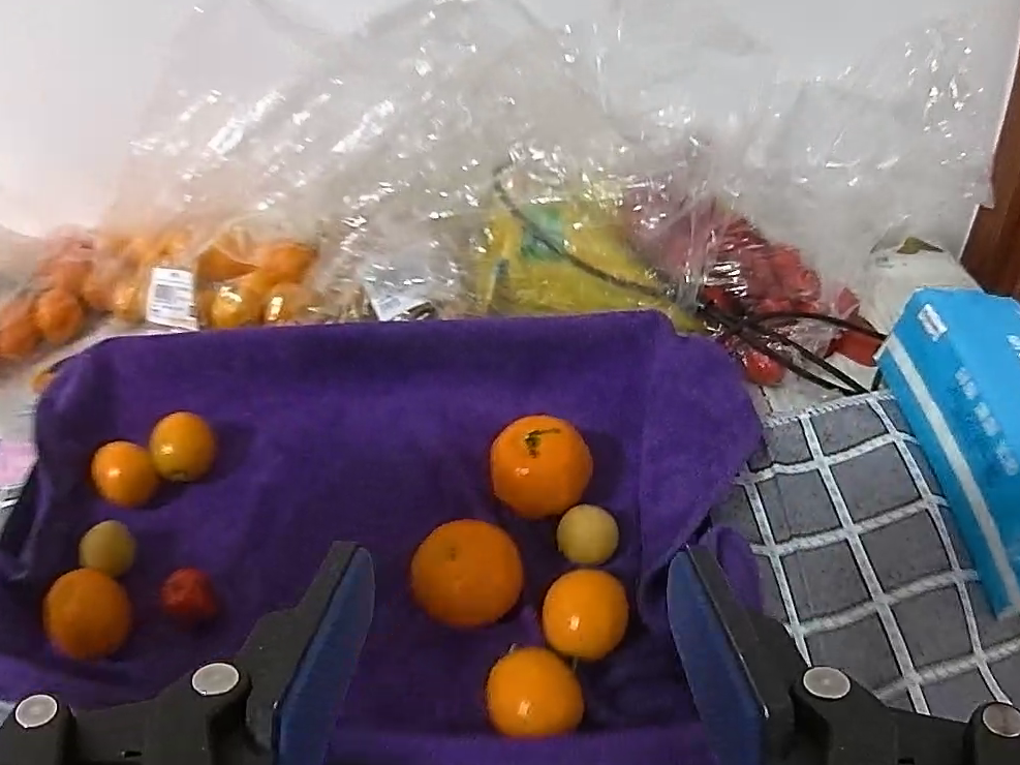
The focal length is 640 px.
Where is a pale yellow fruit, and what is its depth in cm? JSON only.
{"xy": [589, 531], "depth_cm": 24.5}
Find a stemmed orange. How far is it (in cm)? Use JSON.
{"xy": [541, 464], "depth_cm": 25.1}
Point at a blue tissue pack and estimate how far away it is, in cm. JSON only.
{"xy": [1016, 447], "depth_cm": 20.8}
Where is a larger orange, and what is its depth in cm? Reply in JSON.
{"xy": [88, 612], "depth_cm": 20.8}
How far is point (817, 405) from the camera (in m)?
0.300
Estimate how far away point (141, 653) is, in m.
0.222
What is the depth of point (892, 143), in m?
0.324
